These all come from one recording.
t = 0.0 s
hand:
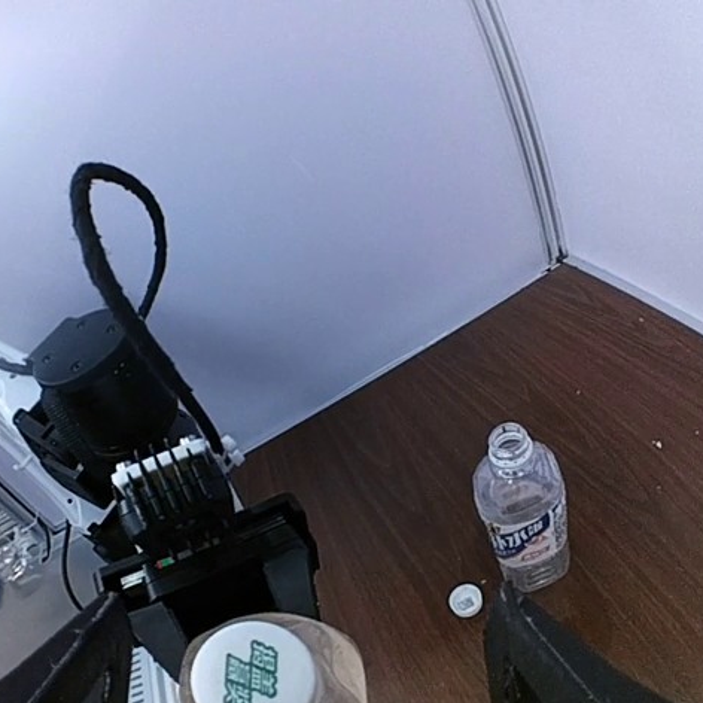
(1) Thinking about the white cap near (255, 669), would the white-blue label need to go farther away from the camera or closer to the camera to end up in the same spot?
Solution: Closer.
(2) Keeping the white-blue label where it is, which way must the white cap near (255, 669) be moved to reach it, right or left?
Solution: Right.
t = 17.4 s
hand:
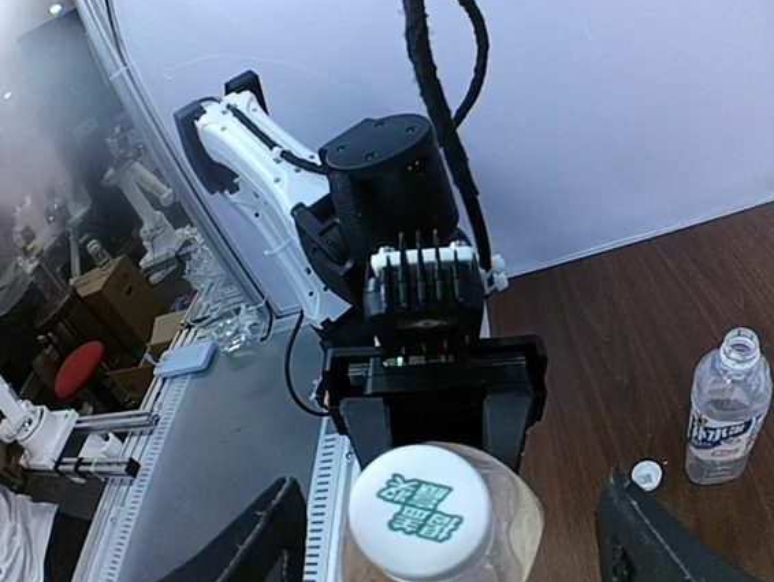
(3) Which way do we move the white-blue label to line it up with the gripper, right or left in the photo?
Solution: Left.
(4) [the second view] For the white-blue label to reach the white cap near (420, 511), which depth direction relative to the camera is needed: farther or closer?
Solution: Closer.
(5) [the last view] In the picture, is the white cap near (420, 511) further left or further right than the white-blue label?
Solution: Left.
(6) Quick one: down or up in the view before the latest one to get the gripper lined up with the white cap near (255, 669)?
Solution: Down.
